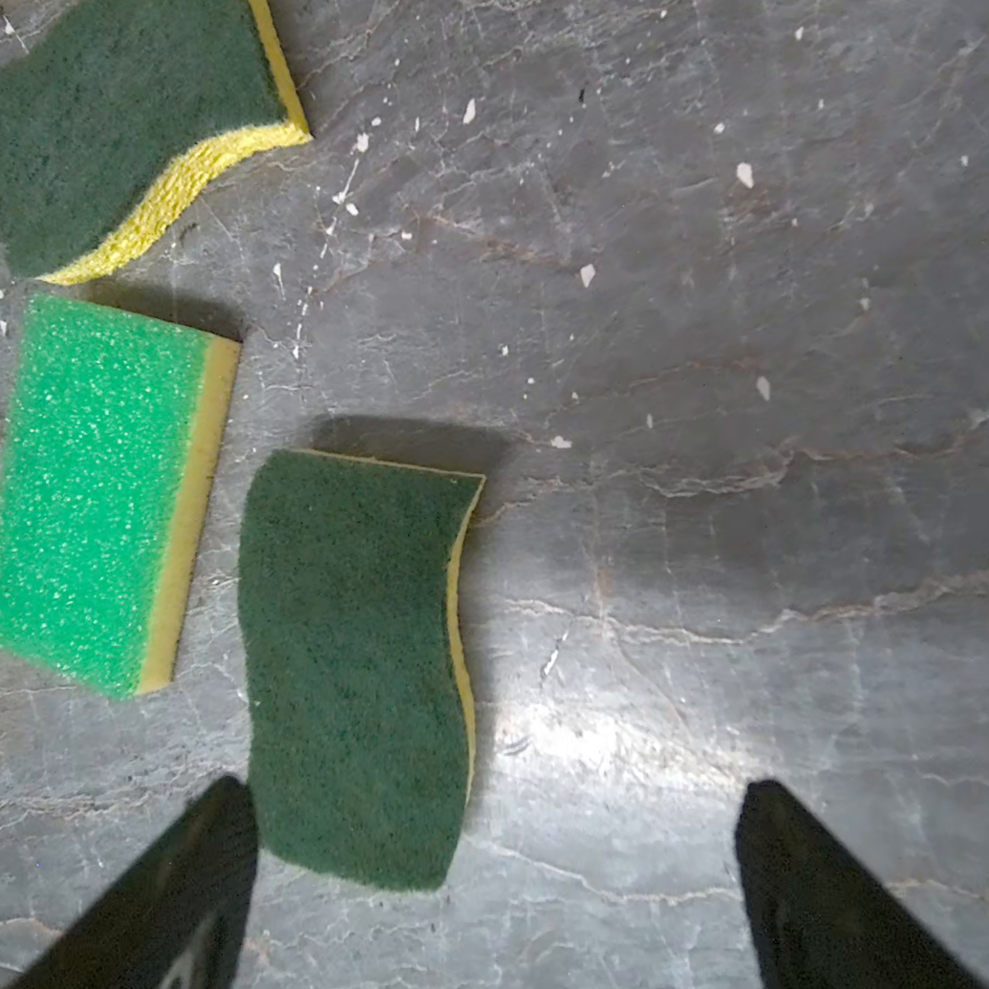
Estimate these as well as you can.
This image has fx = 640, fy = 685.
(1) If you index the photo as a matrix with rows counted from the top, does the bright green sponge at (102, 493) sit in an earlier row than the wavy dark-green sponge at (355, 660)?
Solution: yes
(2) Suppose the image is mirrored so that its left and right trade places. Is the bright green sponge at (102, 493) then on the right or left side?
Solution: right
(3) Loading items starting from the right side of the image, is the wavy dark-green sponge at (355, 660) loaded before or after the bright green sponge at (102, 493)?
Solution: before
